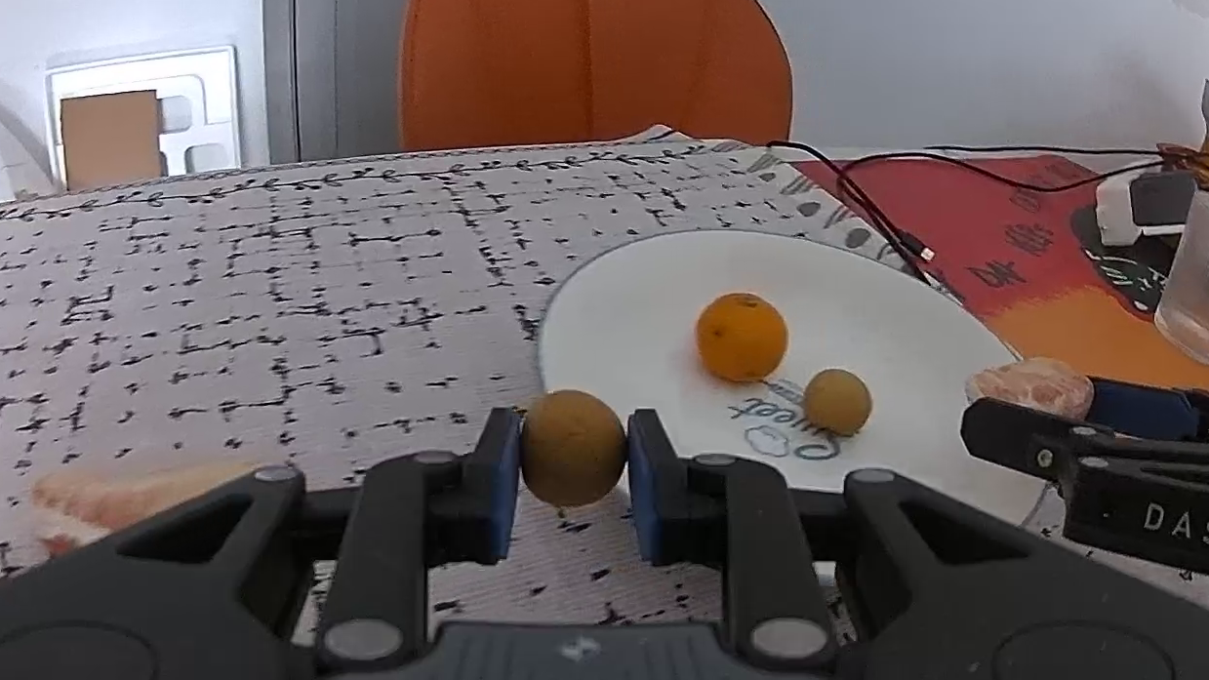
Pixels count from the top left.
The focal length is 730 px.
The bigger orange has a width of 0.038 m.
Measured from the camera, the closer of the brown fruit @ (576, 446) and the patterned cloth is the brown fruit.
